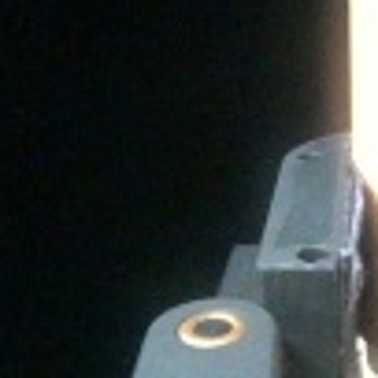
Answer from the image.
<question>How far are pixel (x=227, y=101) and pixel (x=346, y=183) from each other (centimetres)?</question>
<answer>125.2 cm</answer>
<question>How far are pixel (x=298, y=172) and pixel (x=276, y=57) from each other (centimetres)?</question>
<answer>128.9 cm</answer>
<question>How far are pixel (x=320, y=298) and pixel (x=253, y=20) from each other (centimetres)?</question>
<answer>128.8 cm</answer>
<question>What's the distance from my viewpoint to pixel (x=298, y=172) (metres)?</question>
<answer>0.094 m</answer>
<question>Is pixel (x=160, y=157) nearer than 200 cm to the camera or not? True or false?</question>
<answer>true</answer>
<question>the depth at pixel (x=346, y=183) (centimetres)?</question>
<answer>9.1 cm</answer>
